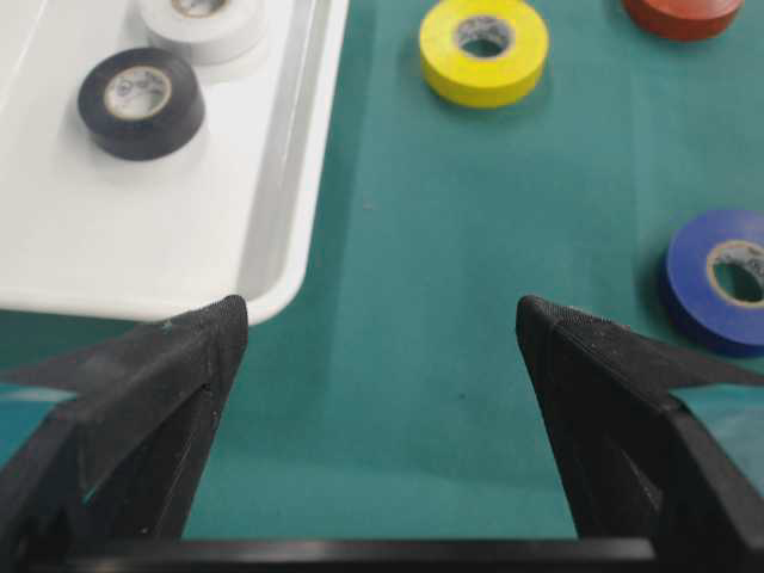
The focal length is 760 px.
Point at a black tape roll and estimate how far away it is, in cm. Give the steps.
Location: (141, 104)
Edges: (90, 130), (195, 77)
Size in pixels = sqrt((195 - 90)^2 + (130 - 77)^2) = 118 px
Actual size: about 6.5 cm
Depth = focal length * actual size / size in pixels = 760 * 6.5 / 118 = 41.9 cm
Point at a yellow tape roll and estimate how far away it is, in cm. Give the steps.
Location: (494, 80)
Edges: (421, 54), (547, 54)
Size in pixels = 547 - 421 = 126 px
Actual size: about 7.2 cm
Depth = focal length * actual size / size in pixels = 760 * 7.2 / 126 = 43.4 cm
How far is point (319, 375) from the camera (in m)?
0.373
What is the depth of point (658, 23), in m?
0.458
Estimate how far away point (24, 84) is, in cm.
45.5
